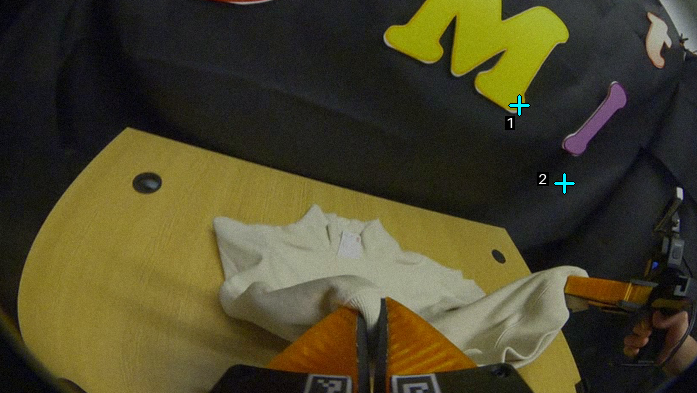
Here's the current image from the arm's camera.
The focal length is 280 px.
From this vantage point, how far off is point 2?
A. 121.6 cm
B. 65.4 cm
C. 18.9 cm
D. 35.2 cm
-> B. 65.4 cm
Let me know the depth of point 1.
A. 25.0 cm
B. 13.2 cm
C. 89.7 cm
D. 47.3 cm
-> D. 47.3 cm
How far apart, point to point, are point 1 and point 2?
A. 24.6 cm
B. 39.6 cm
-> B. 39.6 cm
